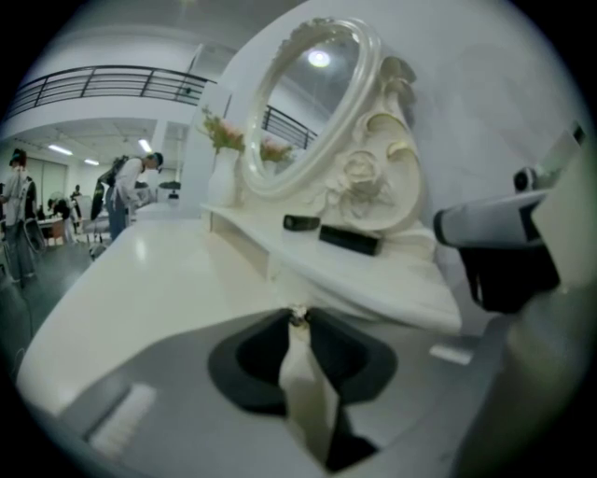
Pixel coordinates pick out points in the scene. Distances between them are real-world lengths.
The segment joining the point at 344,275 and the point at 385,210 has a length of 5 inches.
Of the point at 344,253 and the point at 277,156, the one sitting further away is the point at 277,156.
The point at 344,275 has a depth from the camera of 3 inches.
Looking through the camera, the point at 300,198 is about 11 inches away.
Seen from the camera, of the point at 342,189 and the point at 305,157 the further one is the point at 305,157.
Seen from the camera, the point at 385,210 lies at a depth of 7 inches.
